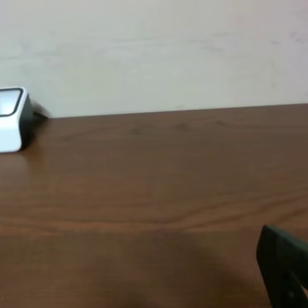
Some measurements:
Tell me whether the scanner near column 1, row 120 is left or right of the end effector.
left

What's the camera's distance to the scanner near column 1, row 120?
48.1 centimeters

